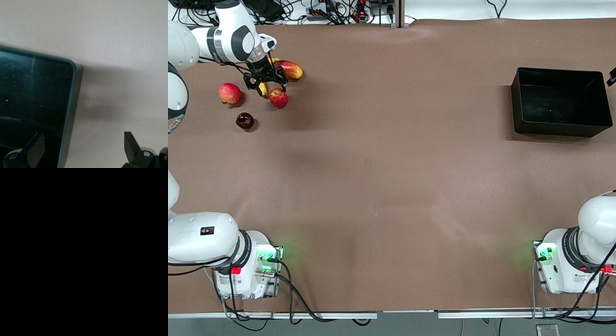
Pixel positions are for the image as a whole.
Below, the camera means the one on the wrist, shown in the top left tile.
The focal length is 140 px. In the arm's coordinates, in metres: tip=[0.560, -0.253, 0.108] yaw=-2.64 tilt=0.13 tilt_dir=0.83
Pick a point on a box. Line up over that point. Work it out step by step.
Box: pixel (69, 105)
Where the gripper would land: (94, 105)
Error right in the picture ≈ -0.037 m
Error up in the picture ≈ 0.014 m
Picture right, in the arm's axes = (cos(yaw), sin(yaw)) = (cos(-2.64), sin(-2.64)) = (-0.877, -0.481)
Picture up, in the arm's axes = (-sin(yaw), cos(yaw)) = (0.481, -0.877)
Move = error right × picture right + error up × picture up = -0.037 × (-0.877, -0.481) + 0.014 × (0.481, -0.877) = (0.039, 0.006) m
New position = tip + move = (0.560, -0.253) + (0.039, 0.006) = (0.599, -0.247) m
Distance to move = √(0.039² + 0.006²) = 0.039 m
Already lined up (within 0.02 m)? 0.039 ≥ 0.02, so no
